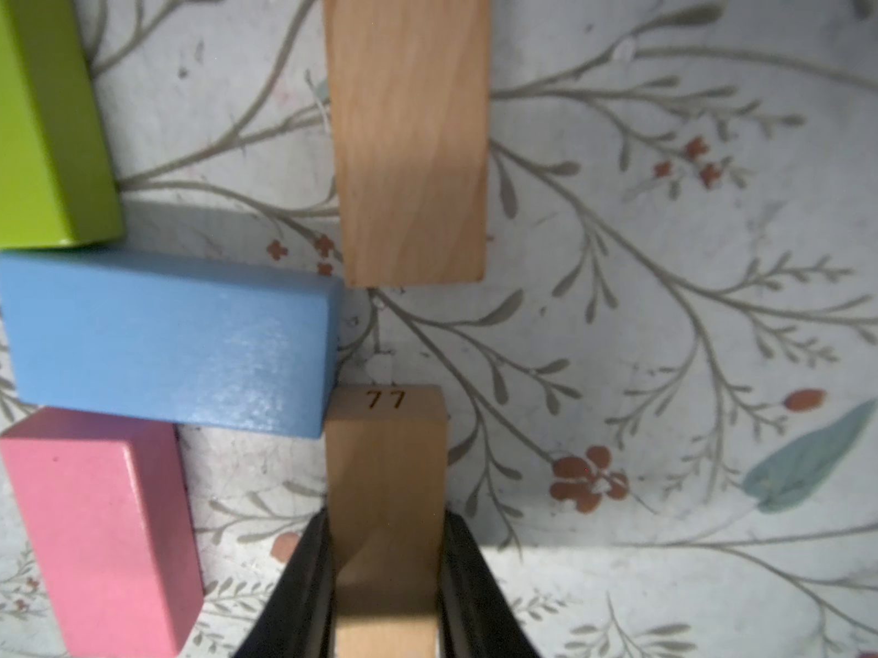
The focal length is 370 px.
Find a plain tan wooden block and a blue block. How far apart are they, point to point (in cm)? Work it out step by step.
Plain tan wooden block: at (405, 49), depth: about 5.4 cm
Blue block: at (181, 340), depth: about 6.8 cm
Gap in the image plane: about 5.7 cm
Depth gap = 6.8 - 5.4 = 1.4 cm
Straight-line distance = sqrt(gap in the image plane^2 + depth gap^2) = sqrt(5.7^2 + 1.4^2) = 5.9 cm
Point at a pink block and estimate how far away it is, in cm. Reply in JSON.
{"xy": [93, 469], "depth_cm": 7.7}
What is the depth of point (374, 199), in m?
0.061
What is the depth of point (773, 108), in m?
0.068
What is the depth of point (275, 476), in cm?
9.4
